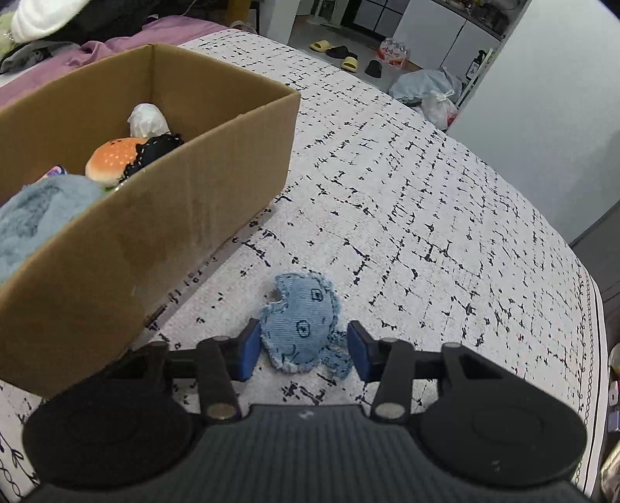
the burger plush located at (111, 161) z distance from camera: 0.145m
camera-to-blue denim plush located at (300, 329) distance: 0.159m
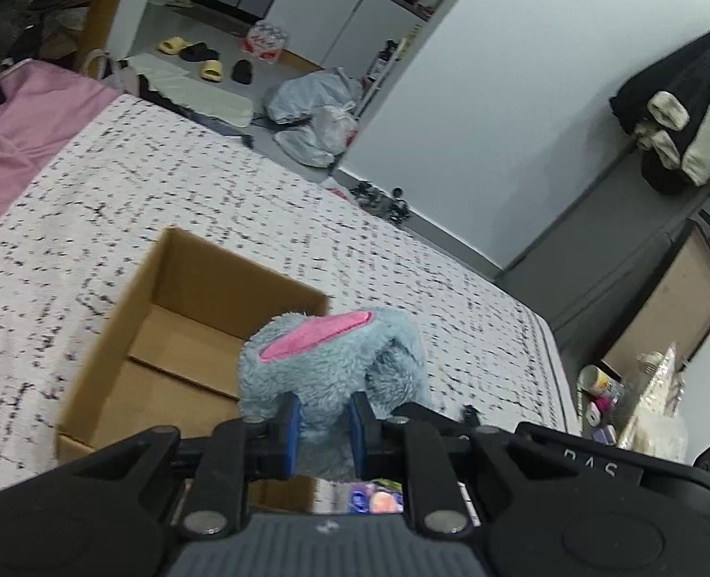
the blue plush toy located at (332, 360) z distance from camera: 0.137m
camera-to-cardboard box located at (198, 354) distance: 0.348m
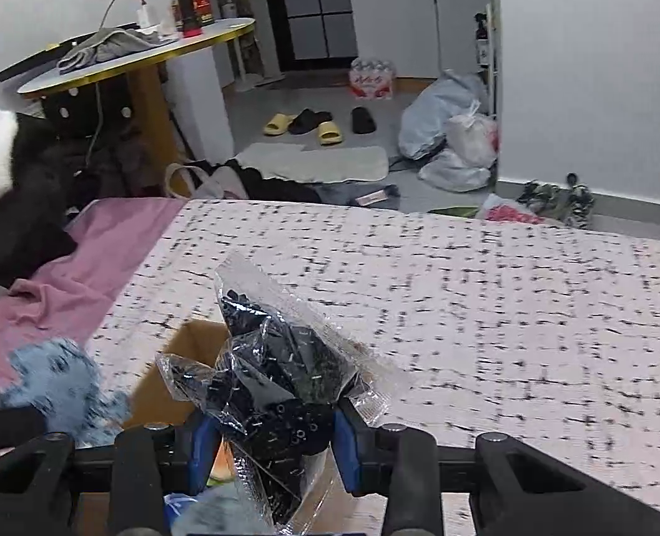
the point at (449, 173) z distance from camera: 1.552m
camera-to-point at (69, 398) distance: 0.183m
